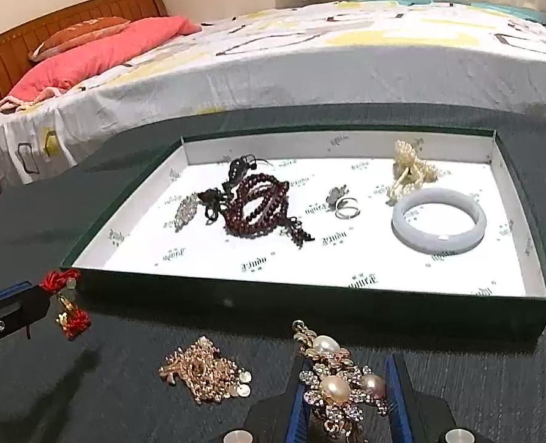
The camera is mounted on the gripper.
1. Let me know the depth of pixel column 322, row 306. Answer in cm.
Maybe 19.2 centimetres.
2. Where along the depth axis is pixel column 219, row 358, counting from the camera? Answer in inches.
Looks like 8.1 inches.
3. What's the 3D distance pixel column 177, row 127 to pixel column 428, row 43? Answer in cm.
About 41.6 centimetres apart.
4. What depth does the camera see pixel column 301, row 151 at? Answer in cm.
37.6 centimetres from the camera.
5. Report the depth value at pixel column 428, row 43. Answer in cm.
That's 48.7 centimetres.
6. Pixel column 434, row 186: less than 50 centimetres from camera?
yes
